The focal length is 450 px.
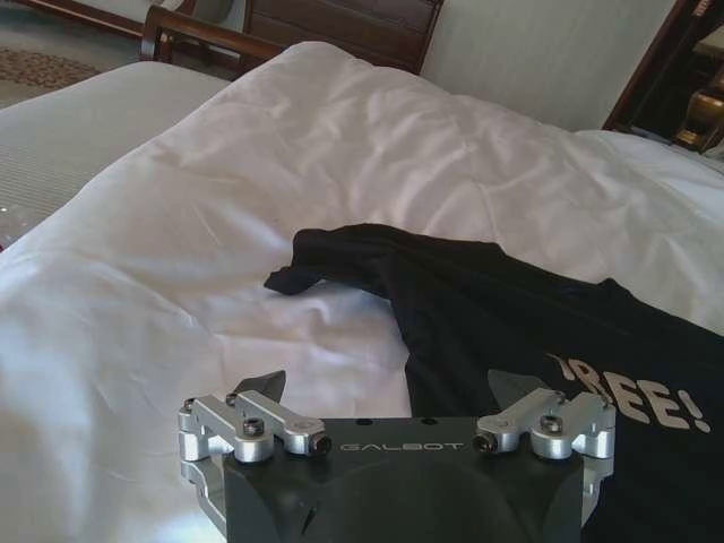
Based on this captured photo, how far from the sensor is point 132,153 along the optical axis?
47.5cm

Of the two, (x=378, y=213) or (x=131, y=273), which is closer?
(x=131, y=273)

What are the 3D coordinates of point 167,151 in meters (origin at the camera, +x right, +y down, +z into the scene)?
(-0.219, -0.143, 0.498)

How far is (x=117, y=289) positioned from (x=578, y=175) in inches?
39.95

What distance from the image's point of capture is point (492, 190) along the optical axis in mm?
743

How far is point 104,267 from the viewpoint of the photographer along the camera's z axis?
1.008 feet

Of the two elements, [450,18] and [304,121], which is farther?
[450,18]

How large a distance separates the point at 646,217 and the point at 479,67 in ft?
8.966

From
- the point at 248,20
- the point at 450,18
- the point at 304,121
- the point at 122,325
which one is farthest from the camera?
the point at 450,18

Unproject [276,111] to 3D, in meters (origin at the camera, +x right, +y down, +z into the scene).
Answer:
(-0.144, -0.277, 0.740)

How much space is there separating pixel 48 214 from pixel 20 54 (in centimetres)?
238.6

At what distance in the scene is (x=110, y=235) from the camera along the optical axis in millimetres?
335

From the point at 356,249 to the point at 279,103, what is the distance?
1.600 ft

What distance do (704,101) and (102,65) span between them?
3175 millimetres

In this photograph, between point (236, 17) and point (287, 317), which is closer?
point (287, 317)

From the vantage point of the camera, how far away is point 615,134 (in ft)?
4.989

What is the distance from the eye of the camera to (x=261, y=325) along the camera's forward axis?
35.1 centimetres

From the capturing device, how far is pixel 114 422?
24.9 cm

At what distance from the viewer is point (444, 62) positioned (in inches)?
126.23

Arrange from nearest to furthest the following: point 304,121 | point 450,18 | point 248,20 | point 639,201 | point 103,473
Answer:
point 103,473 < point 304,121 < point 639,201 < point 248,20 < point 450,18

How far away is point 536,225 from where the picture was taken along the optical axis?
0.686m

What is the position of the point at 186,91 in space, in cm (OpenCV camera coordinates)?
(-50.3, -53.1, 125.9)

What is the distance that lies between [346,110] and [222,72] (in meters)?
2.609
